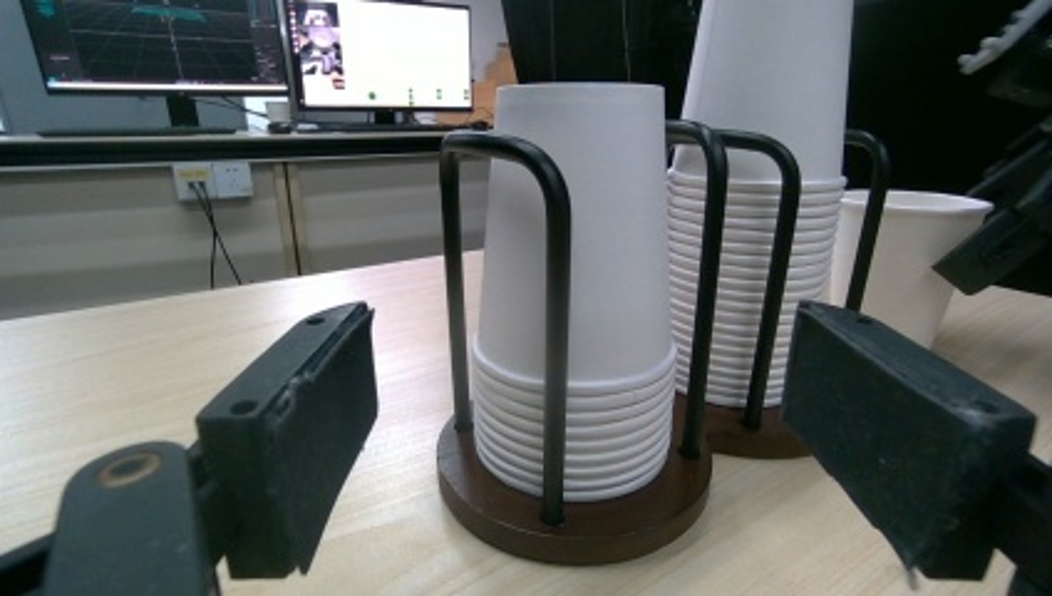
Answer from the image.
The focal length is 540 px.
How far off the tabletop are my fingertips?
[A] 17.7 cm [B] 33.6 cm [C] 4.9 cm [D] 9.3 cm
[D] 9.3 cm
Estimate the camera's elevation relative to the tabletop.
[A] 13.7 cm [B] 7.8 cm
[A] 13.7 cm
